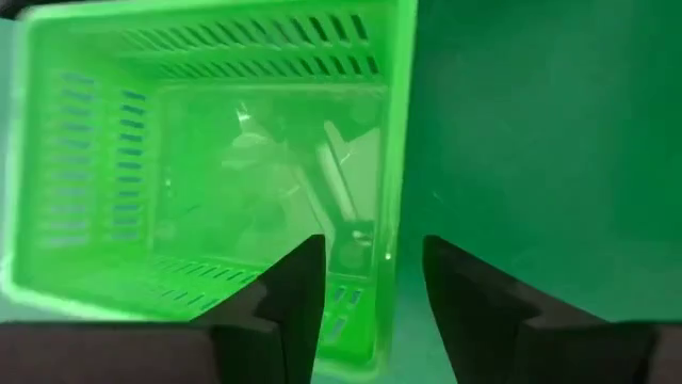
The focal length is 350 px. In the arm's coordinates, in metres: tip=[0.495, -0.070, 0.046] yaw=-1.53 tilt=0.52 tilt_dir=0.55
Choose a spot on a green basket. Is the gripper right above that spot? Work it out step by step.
Green basket: pixel (207, 144)
Going straight down, the gripper lands at: (391, 249)
Gap right in the image ~ -0.085 m
Gap up in the image ~ 0.049 m
Image right, in the arm's axes = (cos(yaw), sin(yaw)) = (cos(-1.53), sin(-1.53)) = (0.041, -0.999)
Image up, in the arm's axes = (-sin(yaw), cos(yaw)) = (0.999, 0.041)
Move = gap right * image right + gap up * image up = -0.085 * (0.041, -0.999) + 0.049 * (0.999, 0.041) = (0.045, 0.087) m
Target = tip + move = (0.495, -0.070) + (0.045, 0.087) = (0.540, 0.017) m
Distance to move = sqrt(0.045**2 + 0.087**2) = 0.098 m
Lined up (within 0.02 m)? 0.098 >= 0.02, so no
